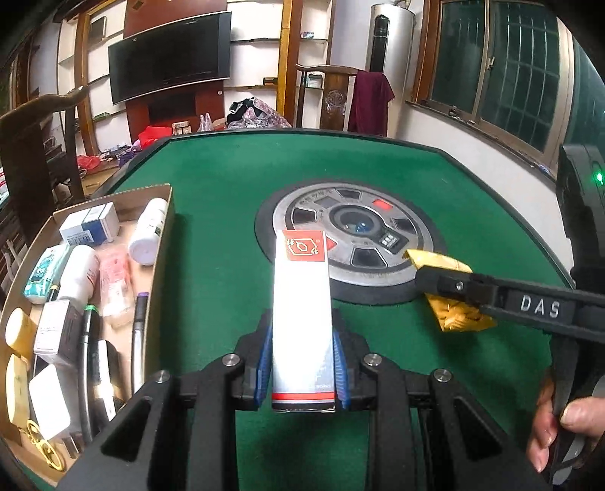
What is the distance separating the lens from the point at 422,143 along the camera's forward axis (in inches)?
62.25

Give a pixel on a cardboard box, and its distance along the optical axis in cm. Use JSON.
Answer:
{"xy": [161, 242], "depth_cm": 17.0}

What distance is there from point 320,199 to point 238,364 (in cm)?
24.8

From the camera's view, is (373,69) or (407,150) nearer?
(407,150)

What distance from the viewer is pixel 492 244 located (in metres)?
0.26

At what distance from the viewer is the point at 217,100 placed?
1680mm

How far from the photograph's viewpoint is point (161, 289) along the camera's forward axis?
164 mm

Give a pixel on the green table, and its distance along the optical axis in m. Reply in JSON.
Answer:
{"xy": [212, 212], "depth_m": 0.261}

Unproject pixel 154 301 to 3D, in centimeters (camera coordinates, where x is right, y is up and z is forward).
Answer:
(-10.3, -3.3, 13.7)

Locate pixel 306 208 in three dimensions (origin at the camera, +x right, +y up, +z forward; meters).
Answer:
(0.006, 0.054, 0.275)

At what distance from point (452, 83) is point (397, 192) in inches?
70.07

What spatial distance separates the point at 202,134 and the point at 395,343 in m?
0.63

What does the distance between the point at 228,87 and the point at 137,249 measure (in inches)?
85.13

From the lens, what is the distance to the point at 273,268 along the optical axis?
0.20m

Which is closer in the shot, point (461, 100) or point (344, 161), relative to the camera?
point (344, 161)

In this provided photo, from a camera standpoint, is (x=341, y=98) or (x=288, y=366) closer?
(x=288, y=366)

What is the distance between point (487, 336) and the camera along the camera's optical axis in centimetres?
15.4

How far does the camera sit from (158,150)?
44.8cm

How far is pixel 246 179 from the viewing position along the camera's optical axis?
1.075ft
